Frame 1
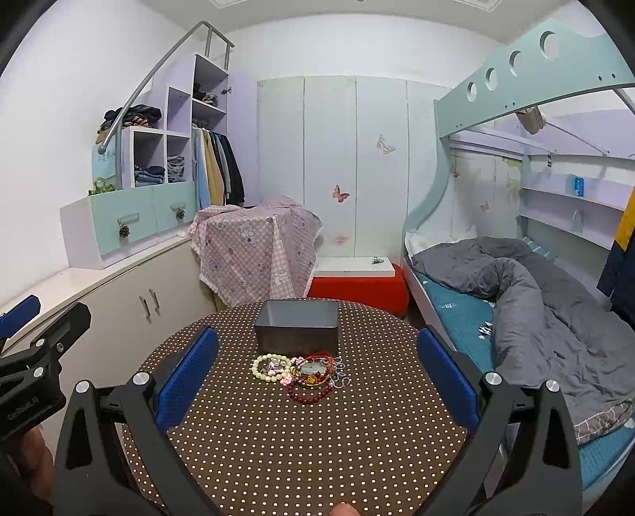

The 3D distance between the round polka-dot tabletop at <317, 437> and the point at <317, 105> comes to 1.923 m.
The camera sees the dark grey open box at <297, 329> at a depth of 0.390 m.
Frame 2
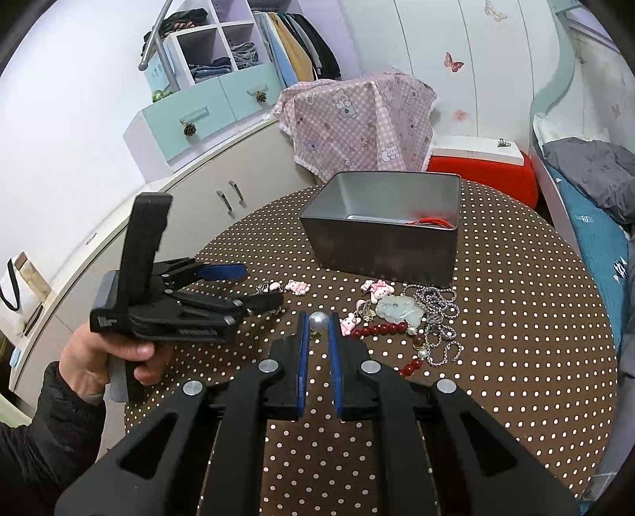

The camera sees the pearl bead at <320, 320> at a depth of 0.130 m.
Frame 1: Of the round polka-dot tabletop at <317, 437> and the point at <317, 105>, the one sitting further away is the point at <317, 105>.
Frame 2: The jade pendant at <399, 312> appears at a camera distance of 0.190 m.
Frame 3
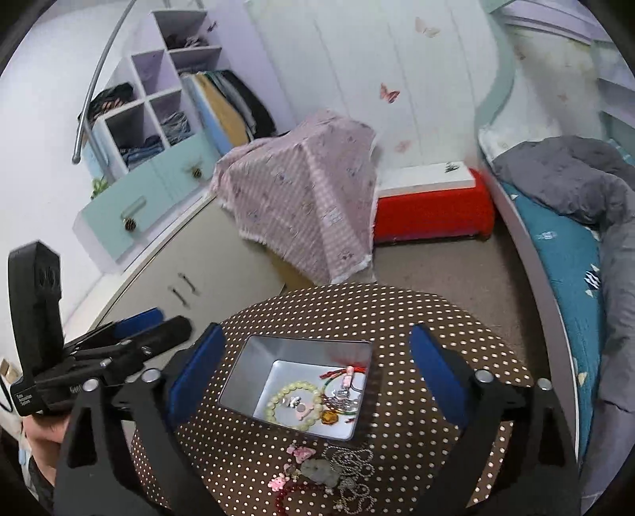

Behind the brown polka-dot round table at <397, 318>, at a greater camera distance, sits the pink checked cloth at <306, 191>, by 0.628 m.
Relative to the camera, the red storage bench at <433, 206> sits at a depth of 1.186 m.
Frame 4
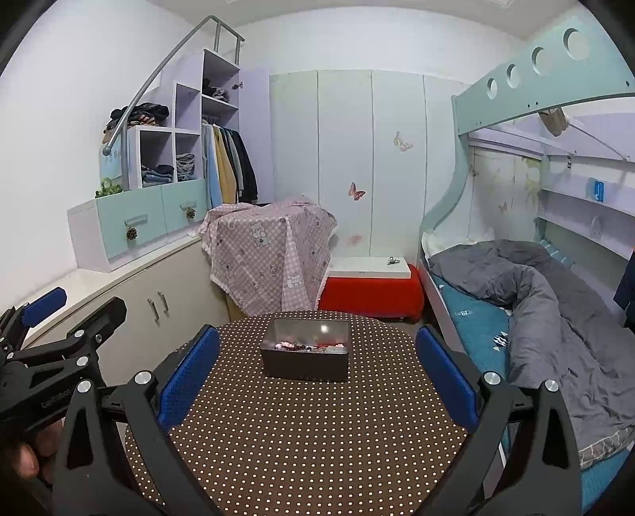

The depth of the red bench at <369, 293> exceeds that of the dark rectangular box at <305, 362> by 1.222 m.
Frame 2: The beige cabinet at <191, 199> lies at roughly 0.748 m from the camera.
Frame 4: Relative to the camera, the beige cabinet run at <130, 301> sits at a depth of 0.708 m.
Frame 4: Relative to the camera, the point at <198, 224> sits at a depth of 1.249 m.
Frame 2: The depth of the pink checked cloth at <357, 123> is 0.877 m.
